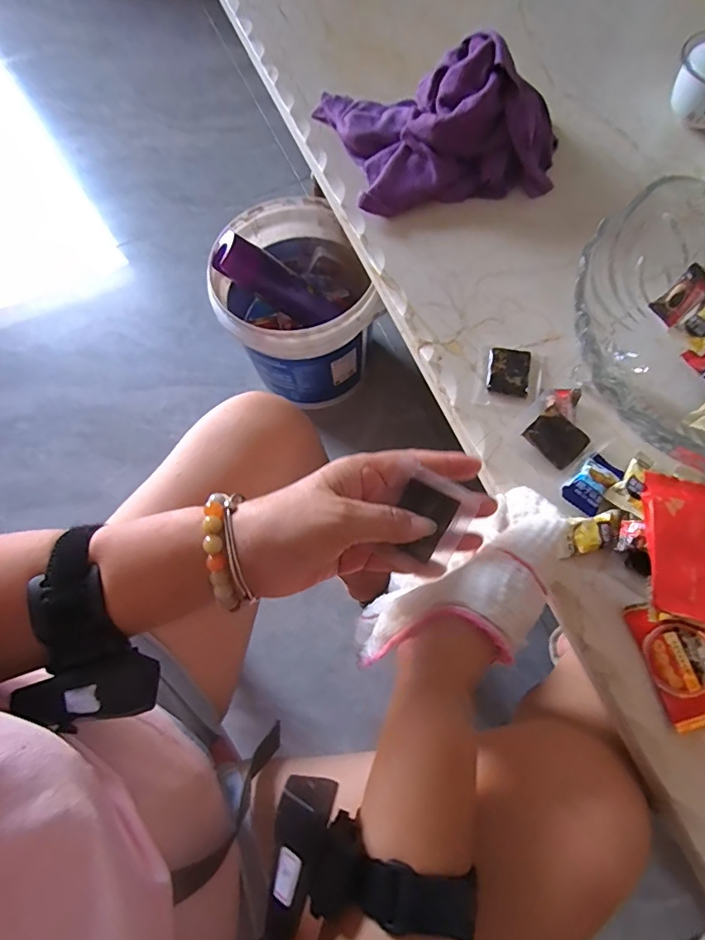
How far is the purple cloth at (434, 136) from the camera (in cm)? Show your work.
Edges: (358, 198), (551, 119)
Actual span ≈ 20.1 cm
Span in the image = √((551 - 358)² + (198 - 119)²) = 209 px
Focal length ≈ 480 px
Depth = focal length × actual span / span in the image = 480 × 20.1 / 209 = 46.2 cm
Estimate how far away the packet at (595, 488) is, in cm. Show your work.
Edges: (607, 460), (573, 507)
Actual span ≈ 4.3 cm
Span in the image = √((607 - 573)² + (507 - 460)²) = 58 px
Depth = focal length × actual span / span in the image = 480 × 4.3 / 58 = 35.6 cm
